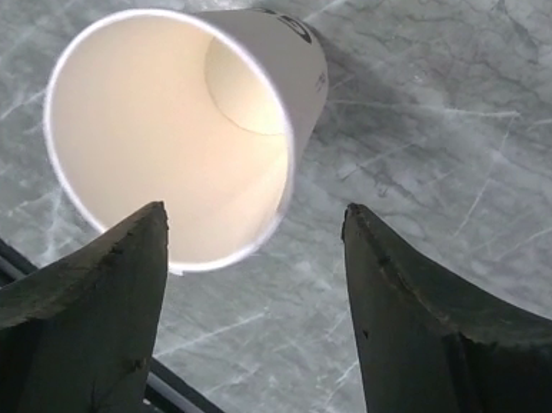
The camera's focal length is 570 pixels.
Query: how far to the white paper cup at pixel (183,110) from the fingertips
Measure in cm. Answer in JSON.
Result: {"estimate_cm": 12.3}
